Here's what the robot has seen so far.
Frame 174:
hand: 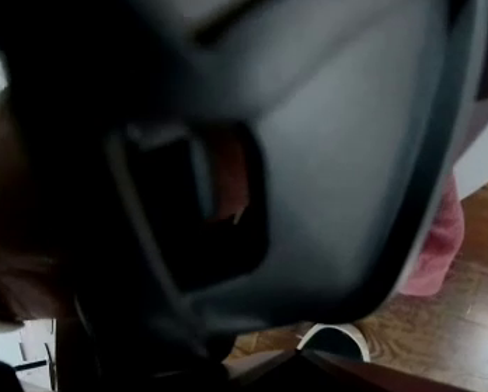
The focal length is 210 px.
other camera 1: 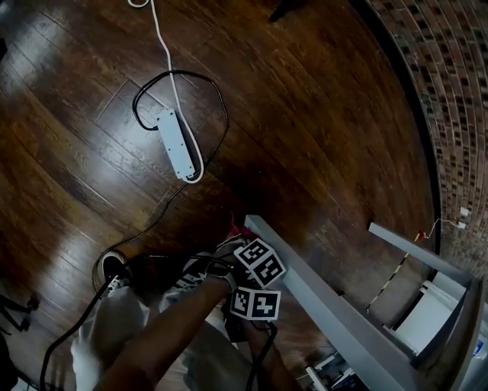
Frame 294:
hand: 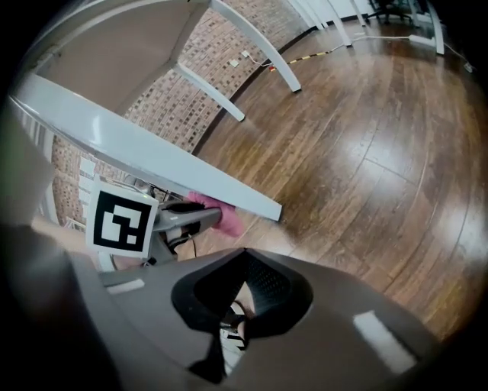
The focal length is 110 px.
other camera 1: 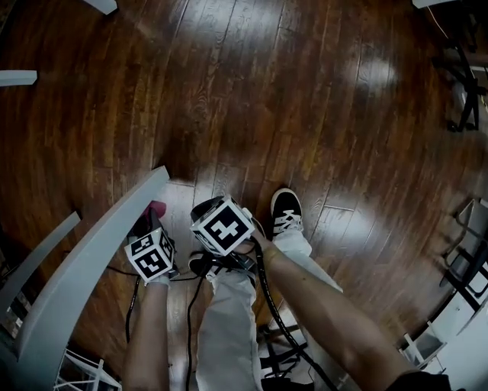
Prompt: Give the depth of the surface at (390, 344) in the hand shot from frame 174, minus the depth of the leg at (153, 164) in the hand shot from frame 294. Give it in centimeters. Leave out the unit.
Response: 3.7

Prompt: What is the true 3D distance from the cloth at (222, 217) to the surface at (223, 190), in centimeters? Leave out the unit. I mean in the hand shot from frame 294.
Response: 5.2

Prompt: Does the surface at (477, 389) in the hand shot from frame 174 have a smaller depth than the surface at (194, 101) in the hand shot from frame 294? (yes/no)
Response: yes

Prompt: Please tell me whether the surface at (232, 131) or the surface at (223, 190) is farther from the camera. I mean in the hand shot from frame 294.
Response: surface at (232, 131)

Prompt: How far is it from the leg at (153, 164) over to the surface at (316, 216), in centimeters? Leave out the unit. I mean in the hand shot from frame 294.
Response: 36.0

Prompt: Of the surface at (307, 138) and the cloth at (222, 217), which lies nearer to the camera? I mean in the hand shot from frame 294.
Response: cloth at (222, 217)

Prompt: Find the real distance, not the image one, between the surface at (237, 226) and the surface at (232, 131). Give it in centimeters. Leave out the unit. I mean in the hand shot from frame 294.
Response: 91.9

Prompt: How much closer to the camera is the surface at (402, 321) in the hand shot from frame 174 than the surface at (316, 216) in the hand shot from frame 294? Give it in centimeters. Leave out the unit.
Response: 10.8

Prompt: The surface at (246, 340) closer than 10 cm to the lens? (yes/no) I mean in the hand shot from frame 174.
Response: no

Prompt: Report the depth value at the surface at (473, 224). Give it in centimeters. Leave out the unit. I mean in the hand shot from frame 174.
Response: 15.2

